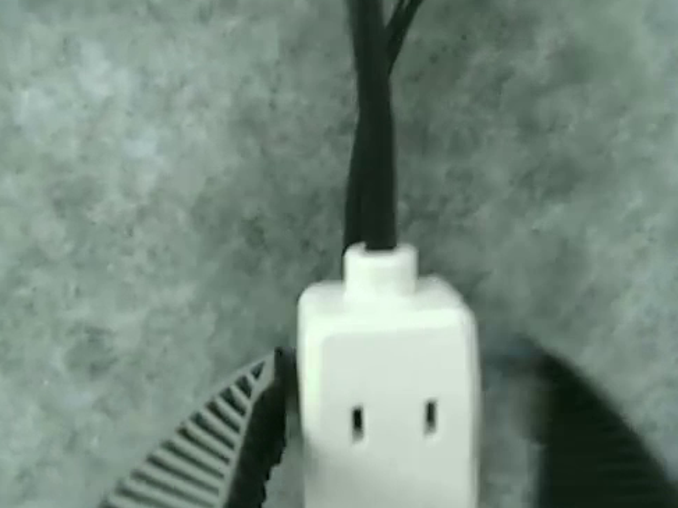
What's the distance to the white outlet socket at (x=389, y=418) from the camera position?
(A) 10.0 cm
(B) 5.0 cm
A
quick q: the spot at pixel (x=138, y=491) under 4 cm from the cam?
(A) No
(B) Yes
A
Looking at this photo, what's the depth of the spot at pixel (x=34, y=324)?
(A) 22.8 cm
(B) 11.3 cm
B
What's the 3D distance the white outlet socket at (x=389, y=418) to the spot at pixel (x=3, y=226)?
(A) 7.3 cm
(B) 1.6 cm
(C) 3.4 cm
A
delta depth the spot at pixel (x=510, y=479) vs the spot at pixel (x=451, y=34)?
(A) 2.2 cm
(B) 3.7 cm
A
At what distance from the camera does the spot at pixel (x=3, y=226) appear?
(A) 10.9 cm
(B) 2.3 cm
(C) 3.9 cm
(D) 6.5 cm
A
